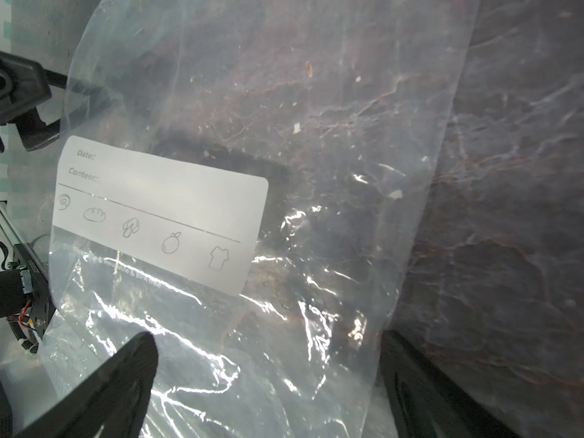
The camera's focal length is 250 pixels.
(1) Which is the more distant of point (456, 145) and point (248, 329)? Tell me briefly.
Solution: Looks like point (248, 329).
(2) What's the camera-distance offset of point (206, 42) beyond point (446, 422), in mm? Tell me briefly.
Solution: Approximately 74 millimetres.
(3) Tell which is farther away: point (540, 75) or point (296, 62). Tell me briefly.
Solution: Farther: point (296, 62)
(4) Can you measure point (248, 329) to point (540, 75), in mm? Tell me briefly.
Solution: That's roughly 151 millimetres.
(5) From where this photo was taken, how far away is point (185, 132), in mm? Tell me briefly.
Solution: The depth is 155 millimetres.
